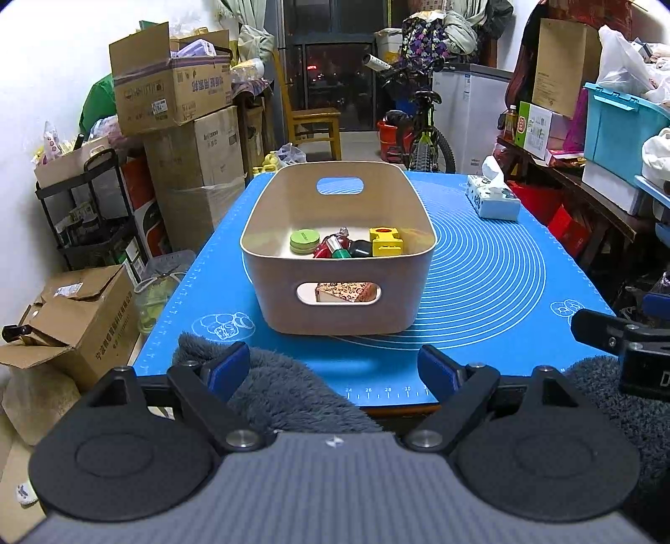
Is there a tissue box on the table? Yes, there is
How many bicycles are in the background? One bicycle
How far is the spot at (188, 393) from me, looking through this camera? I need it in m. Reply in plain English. It's roughly 0.074 m from the lens.
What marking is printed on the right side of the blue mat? White concentric curved lines
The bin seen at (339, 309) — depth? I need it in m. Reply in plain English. Maybe 0.317 m.
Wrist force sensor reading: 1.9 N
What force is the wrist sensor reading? The wrist force sensor reads 1.9 N.
